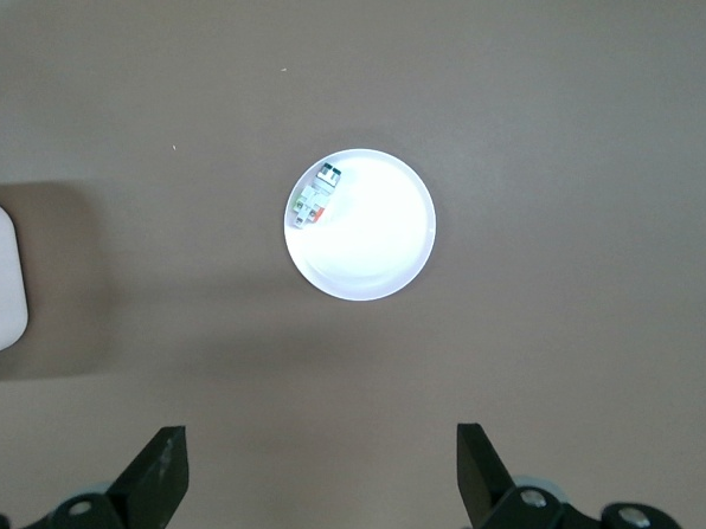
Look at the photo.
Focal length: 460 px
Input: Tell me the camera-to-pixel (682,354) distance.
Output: 58.0cm
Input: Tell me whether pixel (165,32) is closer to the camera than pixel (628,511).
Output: no
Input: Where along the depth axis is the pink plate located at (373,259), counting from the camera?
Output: 57.5cm
